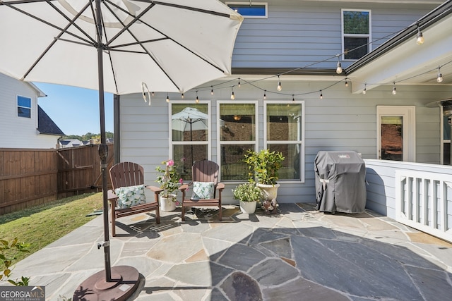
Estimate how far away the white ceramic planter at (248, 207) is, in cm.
370.1
